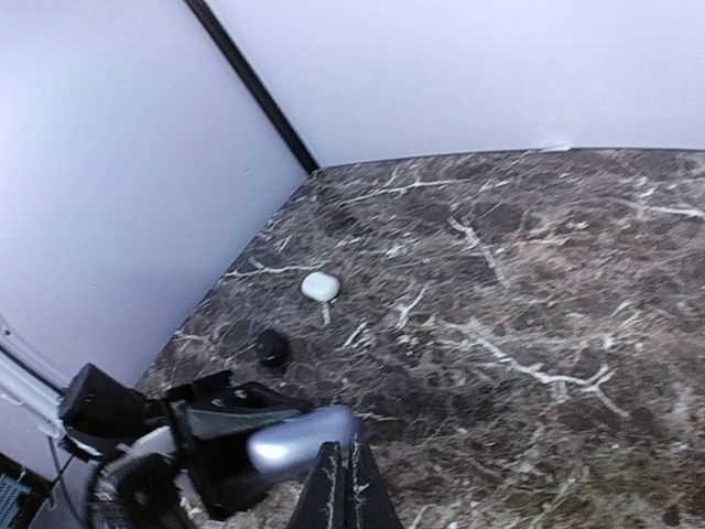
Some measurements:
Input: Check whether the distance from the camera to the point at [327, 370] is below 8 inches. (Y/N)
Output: N
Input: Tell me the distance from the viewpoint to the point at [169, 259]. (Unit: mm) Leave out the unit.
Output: 747
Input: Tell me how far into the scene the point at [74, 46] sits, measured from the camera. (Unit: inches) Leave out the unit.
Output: 21.1
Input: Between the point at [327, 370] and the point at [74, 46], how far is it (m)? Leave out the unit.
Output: 0.773
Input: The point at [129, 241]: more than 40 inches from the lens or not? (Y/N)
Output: N
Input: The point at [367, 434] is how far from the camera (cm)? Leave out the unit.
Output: 35.7
